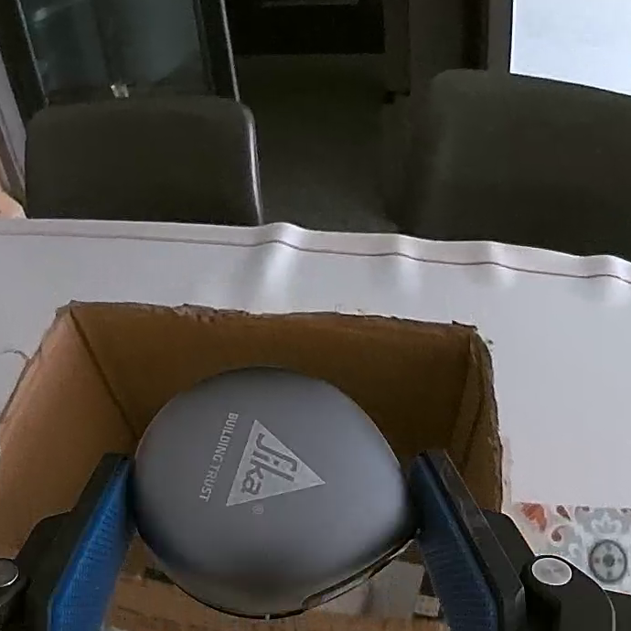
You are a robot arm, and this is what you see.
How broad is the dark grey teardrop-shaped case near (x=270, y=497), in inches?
about 2.0 inches
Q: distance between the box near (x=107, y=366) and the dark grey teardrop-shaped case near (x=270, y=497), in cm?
about 26.9 centimetres
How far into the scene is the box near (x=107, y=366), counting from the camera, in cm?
about 34.7 centimetres
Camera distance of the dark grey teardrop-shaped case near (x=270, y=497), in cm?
about 9.9 centimetres
